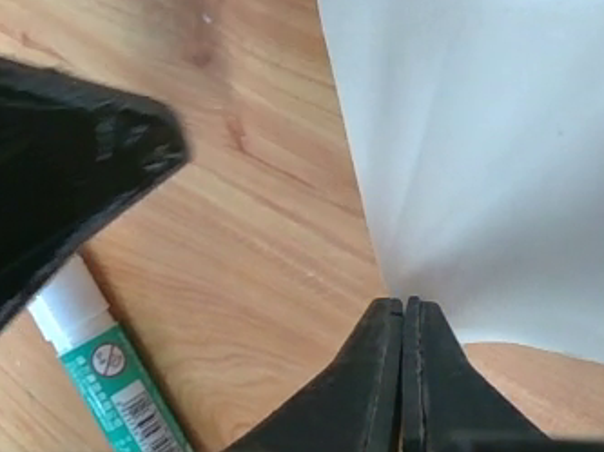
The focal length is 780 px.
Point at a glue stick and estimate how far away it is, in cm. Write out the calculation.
Position in the image: (71, 309)
Edge pixels: (78, 387), (137, 352)
Span in pixels = sqrt((137 - 78)^2 + (387 - 352)^2) = 69 px
Actual span ≈ 1.9 cm
Depth = focal length * actual span / span in pixels = 780 * 1.9 / 69 = 21.5 cm
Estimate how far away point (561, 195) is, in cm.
14.1
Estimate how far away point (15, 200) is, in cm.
13.1
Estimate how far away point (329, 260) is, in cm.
18.0
